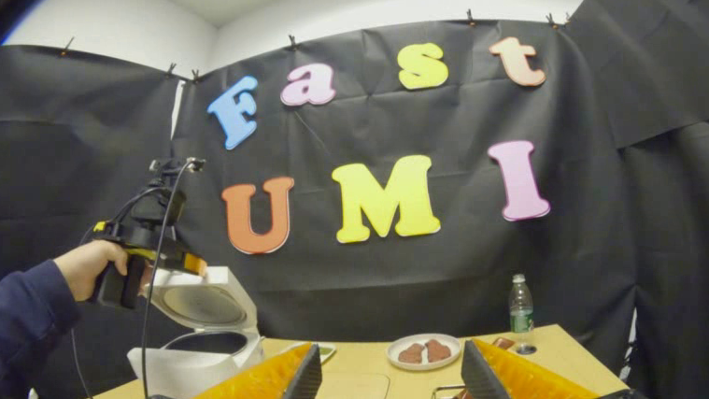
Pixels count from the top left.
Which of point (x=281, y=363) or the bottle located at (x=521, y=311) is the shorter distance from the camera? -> Point (x=281, y=363), it seems.
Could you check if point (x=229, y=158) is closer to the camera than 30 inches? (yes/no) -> No
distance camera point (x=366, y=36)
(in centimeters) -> Depth: 112.1 centimeters.
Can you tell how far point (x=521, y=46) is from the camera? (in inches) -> Approximately 37.6 inches.
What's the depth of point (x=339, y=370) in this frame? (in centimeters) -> The camera is 64.4 centimeters from point (x=339, y=370).
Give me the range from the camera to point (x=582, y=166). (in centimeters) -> Point (x=582, y=166) sits about 80.0 centimeters away.
